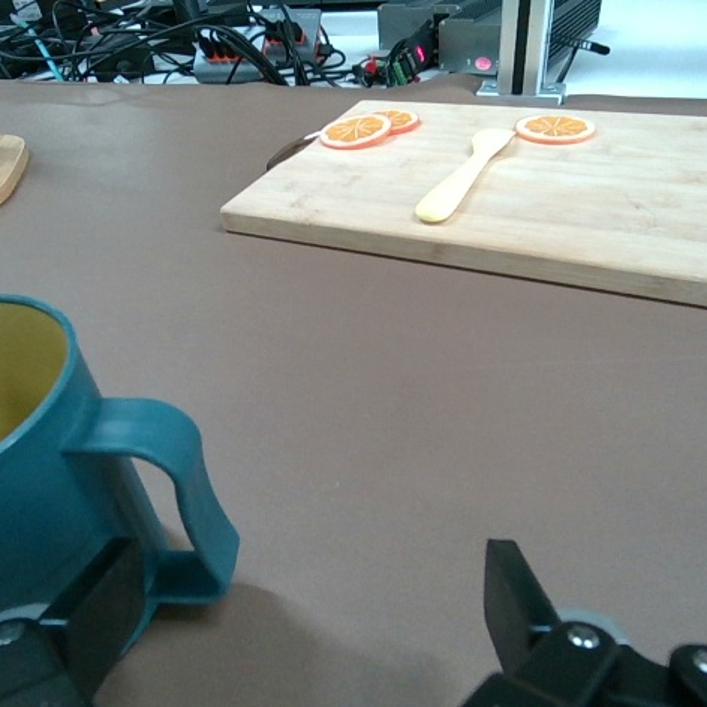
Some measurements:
Input: Which edge of the cup at <5, 481>, right or left as the camera sees it, should a person grab to hold it at the end nearest the gripper?
Output: right
Input: Would the centre of the photo get closer to the cup at <5, 481> if the cup at <5, 481> were nudged slightly rightward?
Output: yes
